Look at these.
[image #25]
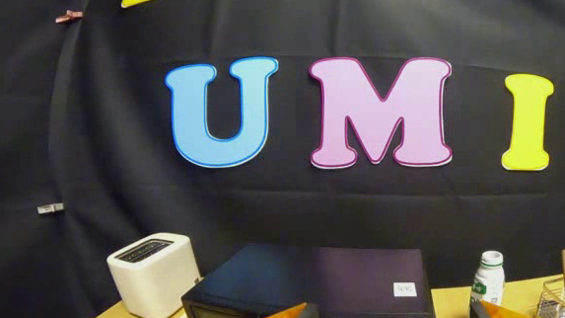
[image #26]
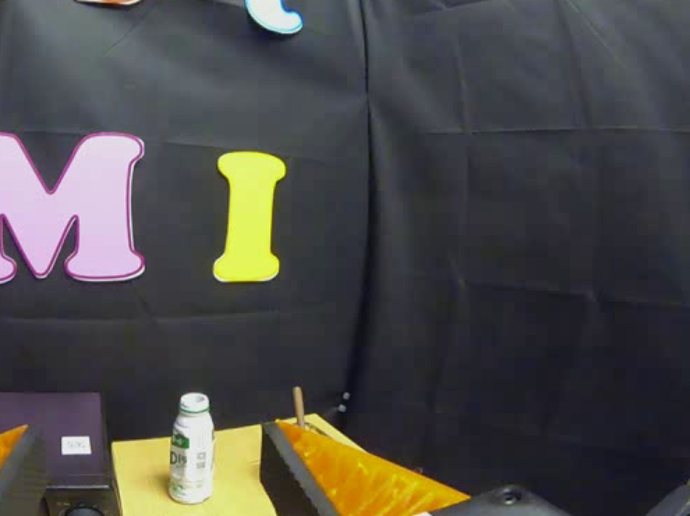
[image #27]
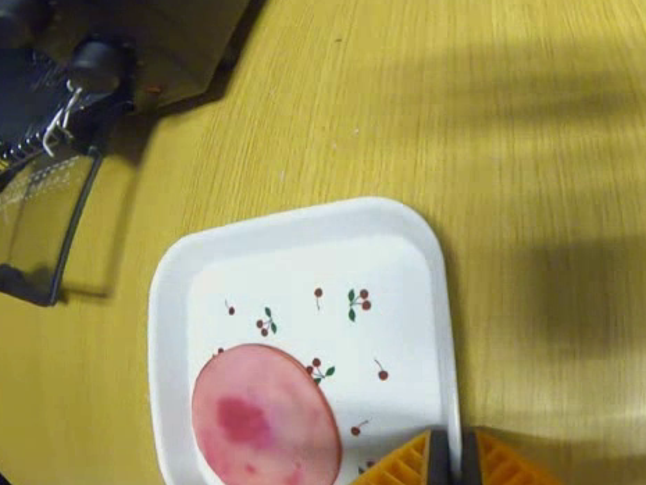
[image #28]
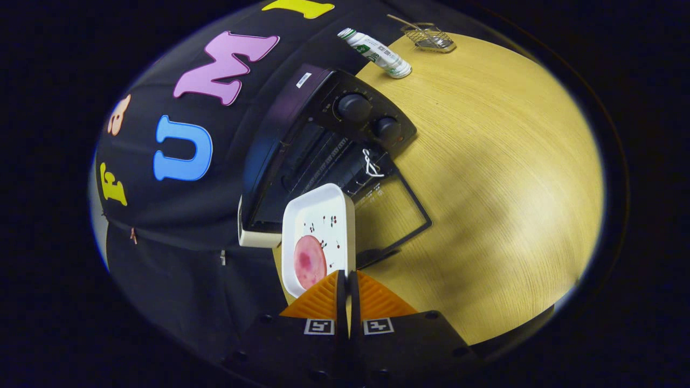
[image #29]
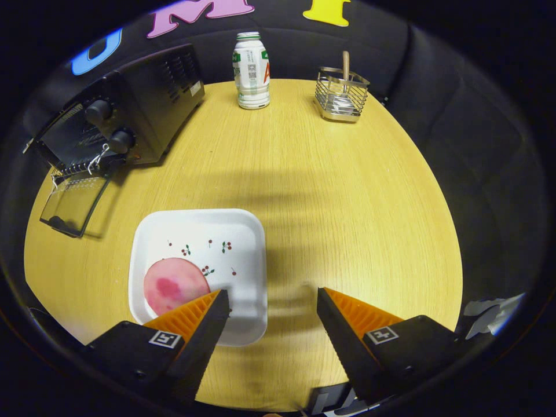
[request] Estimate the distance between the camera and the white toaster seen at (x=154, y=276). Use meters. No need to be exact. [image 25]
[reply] I'd say 0.61 metres.
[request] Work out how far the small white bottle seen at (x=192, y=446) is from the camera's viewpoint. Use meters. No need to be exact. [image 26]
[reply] Close to 0.54 metres.
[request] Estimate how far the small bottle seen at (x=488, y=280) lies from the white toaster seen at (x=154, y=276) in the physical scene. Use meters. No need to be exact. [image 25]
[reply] That's roughly 0.65 metres.
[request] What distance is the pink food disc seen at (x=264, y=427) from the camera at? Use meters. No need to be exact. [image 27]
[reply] The pink food disc seen at (x=264, y=427) sits about 0.19 metres away.
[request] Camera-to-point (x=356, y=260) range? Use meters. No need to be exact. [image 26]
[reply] Close to 1.29 metres.
